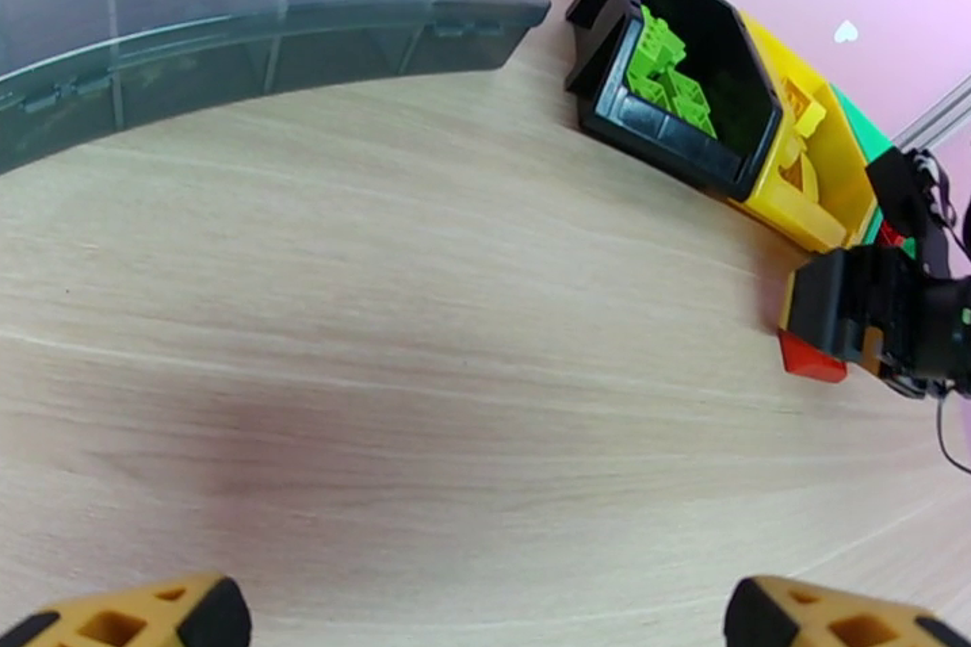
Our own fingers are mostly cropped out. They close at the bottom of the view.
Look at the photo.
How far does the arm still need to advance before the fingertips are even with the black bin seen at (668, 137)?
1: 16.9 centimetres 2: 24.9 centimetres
2
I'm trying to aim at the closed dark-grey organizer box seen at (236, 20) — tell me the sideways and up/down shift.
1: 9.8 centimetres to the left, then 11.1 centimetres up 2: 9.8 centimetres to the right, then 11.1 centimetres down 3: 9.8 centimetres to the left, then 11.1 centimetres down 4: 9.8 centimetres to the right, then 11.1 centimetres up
1
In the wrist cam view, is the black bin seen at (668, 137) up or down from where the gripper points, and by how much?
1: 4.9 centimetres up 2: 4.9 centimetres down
1
